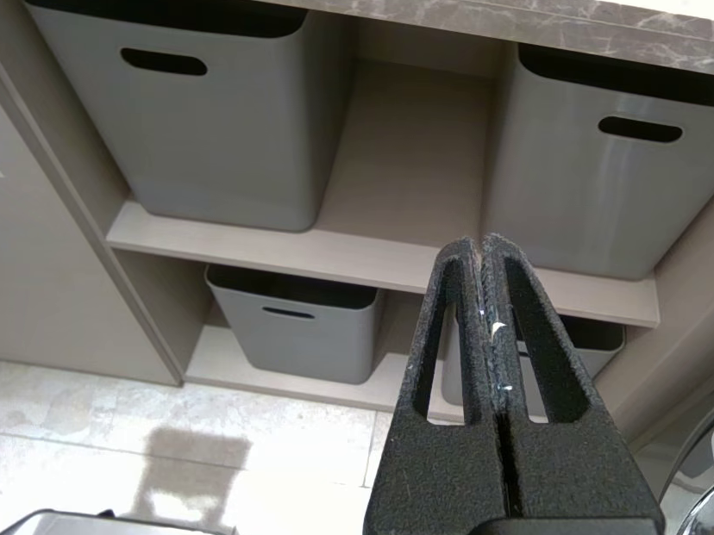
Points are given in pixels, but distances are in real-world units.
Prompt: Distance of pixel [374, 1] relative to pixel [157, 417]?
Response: 93.0 centimetres.

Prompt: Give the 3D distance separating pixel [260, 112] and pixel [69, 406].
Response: 78.8 centimetres.

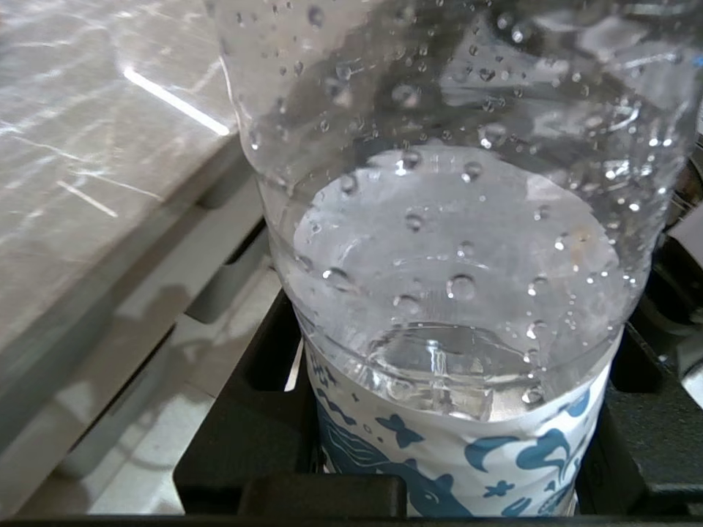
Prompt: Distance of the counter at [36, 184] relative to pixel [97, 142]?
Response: 4.7 centimetres.

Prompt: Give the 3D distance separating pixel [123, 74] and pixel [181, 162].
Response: 9.1 centimetres.

